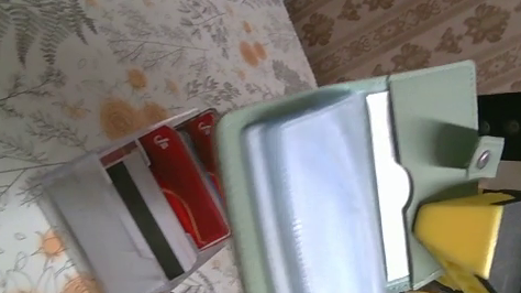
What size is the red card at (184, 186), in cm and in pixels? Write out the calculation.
Actual span ~ 8.9 cm
Edges: (153, 131), (215, 241)
Span in pixels = sqrt((215 - 153)**2 + (241 - 131)**2) = 126 px
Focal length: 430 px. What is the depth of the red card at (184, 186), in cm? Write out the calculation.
Distance from the camera = focal length * actual span / span in pixels = 430 * 8.9 / 126 = 30.4 cm
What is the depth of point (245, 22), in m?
0.633
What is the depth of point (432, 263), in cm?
20.6
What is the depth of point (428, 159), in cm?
19.7
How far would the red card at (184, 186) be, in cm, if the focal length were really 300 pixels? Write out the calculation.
Distance from the camera = focal length * actual span / span in pixels = 300 * 8.9 / 126 = 21.2 cm
